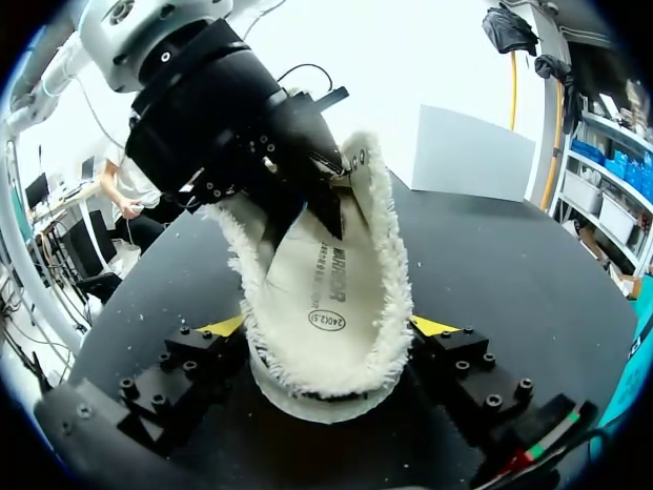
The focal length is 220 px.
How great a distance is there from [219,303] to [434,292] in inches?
6.09

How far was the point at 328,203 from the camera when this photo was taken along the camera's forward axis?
0.159 metres

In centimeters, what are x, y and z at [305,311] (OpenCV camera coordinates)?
(-1.0, 3.2, 10.3)

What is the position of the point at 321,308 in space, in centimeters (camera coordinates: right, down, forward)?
(-0.3, 3.1, 10.6)

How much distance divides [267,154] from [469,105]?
4.333 ft

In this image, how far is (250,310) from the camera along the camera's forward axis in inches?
3.37

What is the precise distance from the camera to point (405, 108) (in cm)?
30.4

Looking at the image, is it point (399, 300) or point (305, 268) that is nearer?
point (399, 300)

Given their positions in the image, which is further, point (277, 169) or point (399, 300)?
point (277, 169)

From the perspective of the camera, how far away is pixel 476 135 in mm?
269

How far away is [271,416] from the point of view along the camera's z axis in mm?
78

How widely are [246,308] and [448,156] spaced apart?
1.161 feet

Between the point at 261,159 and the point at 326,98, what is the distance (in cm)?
5.8

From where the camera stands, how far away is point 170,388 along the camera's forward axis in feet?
0.143

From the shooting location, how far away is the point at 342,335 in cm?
9.2

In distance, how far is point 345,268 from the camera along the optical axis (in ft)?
0.432
